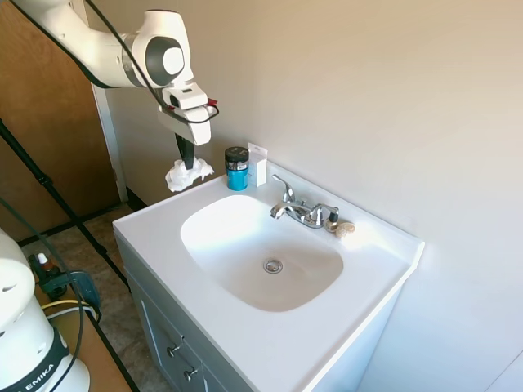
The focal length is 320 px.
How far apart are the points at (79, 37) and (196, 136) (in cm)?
26.4
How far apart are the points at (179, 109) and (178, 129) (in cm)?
7.6
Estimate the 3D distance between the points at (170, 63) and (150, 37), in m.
0.051
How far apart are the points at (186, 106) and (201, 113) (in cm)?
3.5
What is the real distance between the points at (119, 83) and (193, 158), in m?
0.255
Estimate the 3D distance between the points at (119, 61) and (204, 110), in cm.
18.4
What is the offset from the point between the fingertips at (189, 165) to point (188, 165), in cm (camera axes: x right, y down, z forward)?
-0.1, 0.1, -1.3
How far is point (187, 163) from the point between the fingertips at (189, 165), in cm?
1.8
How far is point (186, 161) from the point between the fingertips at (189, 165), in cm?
2.5
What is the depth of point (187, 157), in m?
0.795
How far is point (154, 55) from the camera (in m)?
0.556
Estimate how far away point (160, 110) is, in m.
0.791
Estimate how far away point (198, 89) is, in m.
0.688
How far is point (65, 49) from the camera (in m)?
0.534
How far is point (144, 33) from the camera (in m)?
0.571
